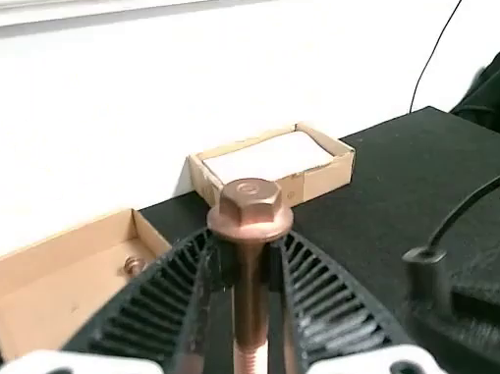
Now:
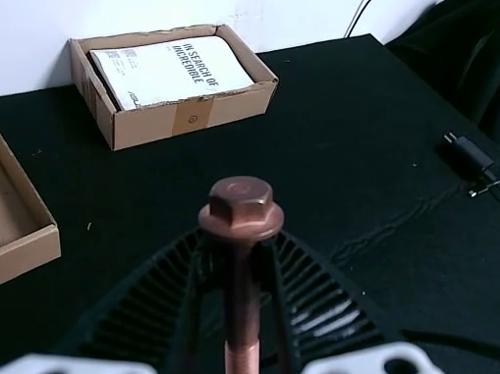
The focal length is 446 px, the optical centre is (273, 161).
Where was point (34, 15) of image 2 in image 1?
[164, 141]
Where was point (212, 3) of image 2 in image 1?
[288, 106]
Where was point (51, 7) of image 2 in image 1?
[174, 133]
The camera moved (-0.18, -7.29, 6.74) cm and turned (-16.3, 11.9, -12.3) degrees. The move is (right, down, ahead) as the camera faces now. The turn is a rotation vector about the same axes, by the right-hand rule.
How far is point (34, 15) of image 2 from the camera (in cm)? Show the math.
Same point in image 1: (164, 141)
Lens distortion: small
Corrected for the turn = (164, 141) rotated by (16.3, -11.9, 12.3) degrees = (71, -36)
Shift in y = -36 - 15 = -51 px
Pixels from centre = -36 - 161 = -197 px
Depth = (focal length × move down - pixels from centre × move ahead) / shift = (446 × (-7.29) - (-197) × 6.74) / (-51) = (-3251.34 - (-1327.78)) / (-51) = -1923.56 / (-51) = 37.7 cm
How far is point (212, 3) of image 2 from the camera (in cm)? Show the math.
Same point in image 1: (288, 106)
Lens distortion: small
Corrected for the turn = (288, 106) rotated by (16.3, -11.9, 12.3) degrees = (219, -38)
Shift in y = -38 - 3 = -41 px
Pixels from centre = -38 - 161 = -199 px
Depth = (focal length × move down - pixels from centre × move ahead) / shift = (446 × (-7.29) - (-199) × 6.74) / (-41) = (-3251.34 - (-1341.26)) / (-41) = -1910.08 / (-41) = 46.6 cm
